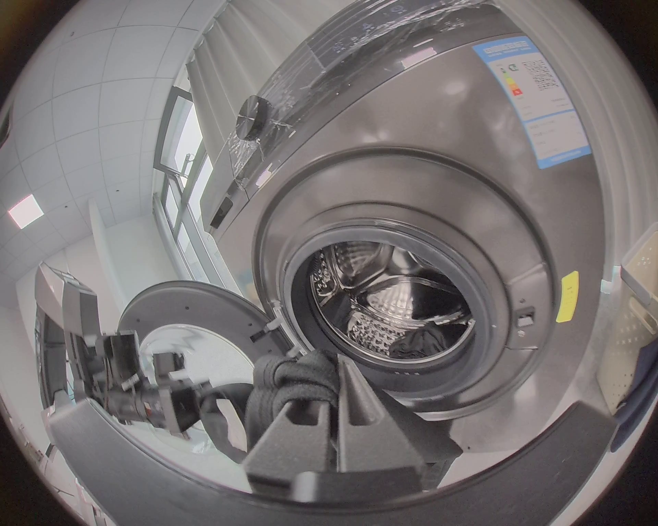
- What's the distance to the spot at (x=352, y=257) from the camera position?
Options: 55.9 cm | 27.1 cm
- 55.9 cm
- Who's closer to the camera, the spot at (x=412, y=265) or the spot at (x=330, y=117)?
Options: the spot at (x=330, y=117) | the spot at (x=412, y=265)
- the spot at (x=330, y=117)
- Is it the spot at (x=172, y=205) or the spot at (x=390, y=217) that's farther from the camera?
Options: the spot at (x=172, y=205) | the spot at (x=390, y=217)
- the spot at (x=172, y=205)
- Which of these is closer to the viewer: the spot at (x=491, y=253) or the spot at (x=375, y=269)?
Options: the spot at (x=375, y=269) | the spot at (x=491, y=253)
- the spot at (x=491, y=253)
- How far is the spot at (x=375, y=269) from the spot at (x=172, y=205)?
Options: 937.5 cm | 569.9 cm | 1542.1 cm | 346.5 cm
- 346.5 cm
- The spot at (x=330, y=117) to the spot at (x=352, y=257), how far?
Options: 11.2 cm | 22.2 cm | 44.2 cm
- 44.2 cm
